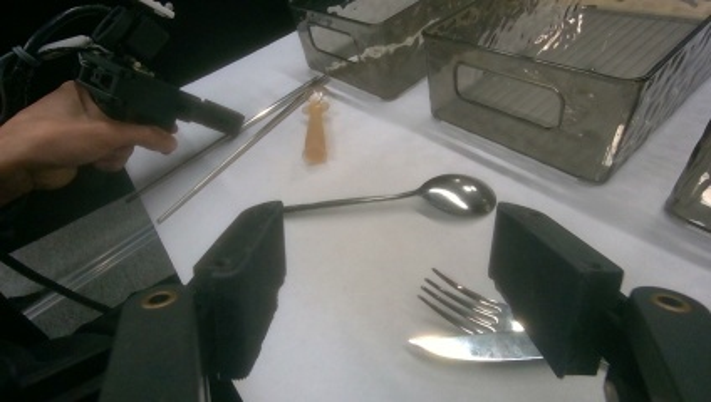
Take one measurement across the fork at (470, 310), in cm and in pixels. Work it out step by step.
Real size ≈ 2.2 cm
Endpoints: (461, 329), (478, 295)
Size in the image = √((478 - 461)² + (329 - 295)²) = 38 px
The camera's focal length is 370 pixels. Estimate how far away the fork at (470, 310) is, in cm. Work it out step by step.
Distance from the camera = focal length × real size / size in the image = 370 × 2.2 / 38 = 21.4 cm
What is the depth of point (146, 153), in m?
0.39
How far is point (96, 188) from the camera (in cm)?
123.2
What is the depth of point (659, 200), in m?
0.22
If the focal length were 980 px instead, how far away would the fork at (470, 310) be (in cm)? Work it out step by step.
Distance from the camera = focal length × real size / size in the image = 980 × 2.2 / 38 = 56.7 cm
